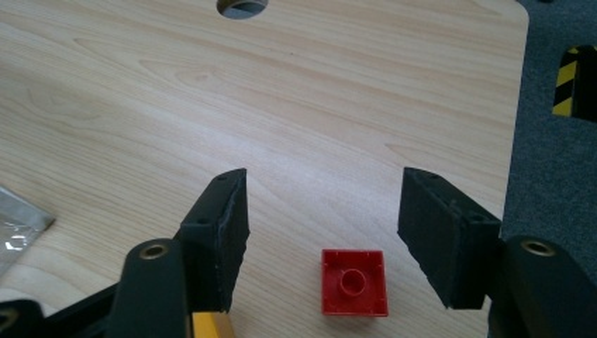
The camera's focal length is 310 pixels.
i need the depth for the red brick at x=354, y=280 15.5 centimetres.
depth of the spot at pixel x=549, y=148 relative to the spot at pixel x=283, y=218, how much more 72.9 centimetres.
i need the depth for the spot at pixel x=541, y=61 107.9 centimetres.
